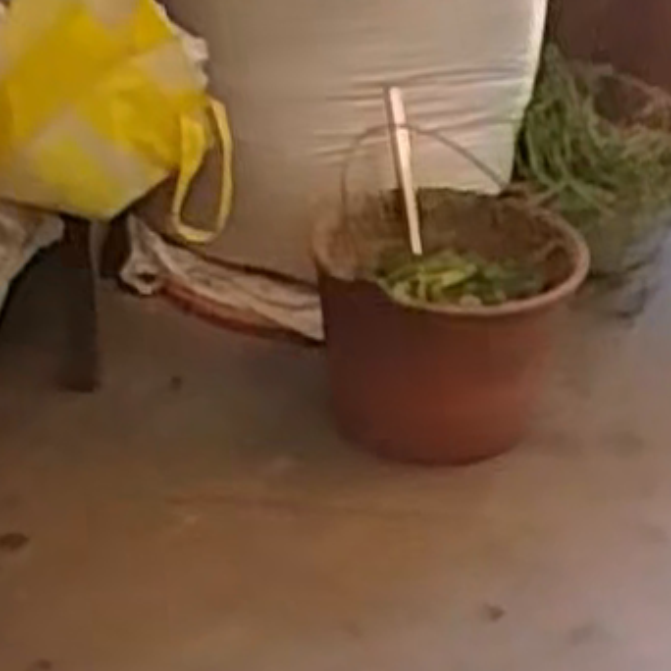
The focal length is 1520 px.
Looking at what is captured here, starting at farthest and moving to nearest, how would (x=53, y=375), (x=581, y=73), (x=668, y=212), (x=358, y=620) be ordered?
(x=668, y=212), (x=581, y=73), (x=53, y=375), (x=358, y=620)

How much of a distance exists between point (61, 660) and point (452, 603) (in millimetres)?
407

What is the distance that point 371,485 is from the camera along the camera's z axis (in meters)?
1.767

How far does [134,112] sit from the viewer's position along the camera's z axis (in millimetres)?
1688

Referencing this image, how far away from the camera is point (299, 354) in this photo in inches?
81.02

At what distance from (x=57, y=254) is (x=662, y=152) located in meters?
0.958

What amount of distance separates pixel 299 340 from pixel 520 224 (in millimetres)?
344

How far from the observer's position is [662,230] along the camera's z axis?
8.200 feet

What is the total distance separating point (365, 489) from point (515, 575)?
8.67 inches

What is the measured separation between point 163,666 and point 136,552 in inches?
6.76

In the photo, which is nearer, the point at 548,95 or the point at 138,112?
the point at 138,112

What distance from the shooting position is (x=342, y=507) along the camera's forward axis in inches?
68.68

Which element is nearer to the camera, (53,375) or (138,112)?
(138,112)

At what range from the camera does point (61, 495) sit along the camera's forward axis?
5.826 ft

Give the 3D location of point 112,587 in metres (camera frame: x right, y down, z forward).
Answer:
(-0.235, 0.265, 1.583)

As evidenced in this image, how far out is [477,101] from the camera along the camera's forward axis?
7.028 ft

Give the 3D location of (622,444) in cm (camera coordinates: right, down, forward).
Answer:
(34.7, 13.2, 183.4)

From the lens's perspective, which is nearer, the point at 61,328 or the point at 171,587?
the point at 171,587

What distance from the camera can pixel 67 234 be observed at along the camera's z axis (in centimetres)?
179.3

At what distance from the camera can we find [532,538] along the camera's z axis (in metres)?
1.704

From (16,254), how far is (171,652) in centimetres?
54.7

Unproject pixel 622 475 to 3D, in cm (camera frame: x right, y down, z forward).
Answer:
(34.1, 16.7, 180.0)

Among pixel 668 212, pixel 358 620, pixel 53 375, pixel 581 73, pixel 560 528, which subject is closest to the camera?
pixel 358 620
